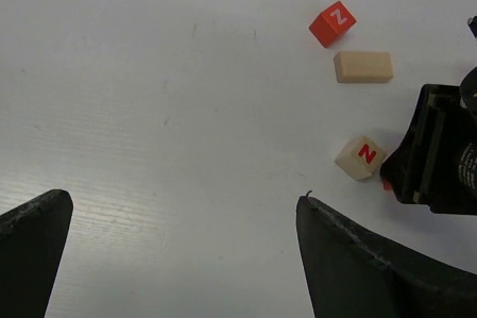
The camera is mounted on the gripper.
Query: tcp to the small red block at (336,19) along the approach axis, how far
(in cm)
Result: Around 29.3 centimetres forward.
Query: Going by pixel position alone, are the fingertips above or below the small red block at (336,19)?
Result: In the image, the fingertips are below the small red block at (336,19).
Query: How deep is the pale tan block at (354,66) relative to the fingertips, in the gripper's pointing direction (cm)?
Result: The pale tan block at (354,66): 26.5 centimetres.
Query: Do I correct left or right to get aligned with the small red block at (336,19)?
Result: Right, judging by the image.
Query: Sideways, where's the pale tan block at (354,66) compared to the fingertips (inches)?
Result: Something like 6.5 inches right.
